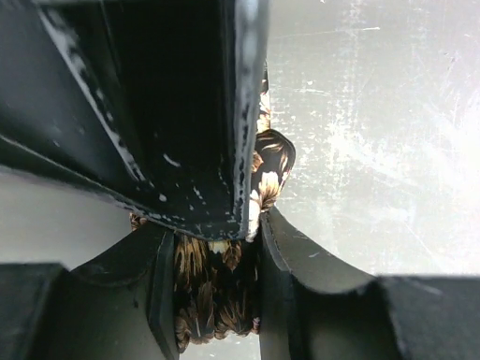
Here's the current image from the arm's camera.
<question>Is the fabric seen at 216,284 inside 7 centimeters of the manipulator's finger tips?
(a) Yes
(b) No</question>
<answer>(a) Yes</answer>
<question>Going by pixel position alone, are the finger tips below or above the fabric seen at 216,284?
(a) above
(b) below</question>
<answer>(a) above</answer>
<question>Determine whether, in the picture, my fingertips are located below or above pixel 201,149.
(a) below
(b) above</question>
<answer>(a) below</answer>
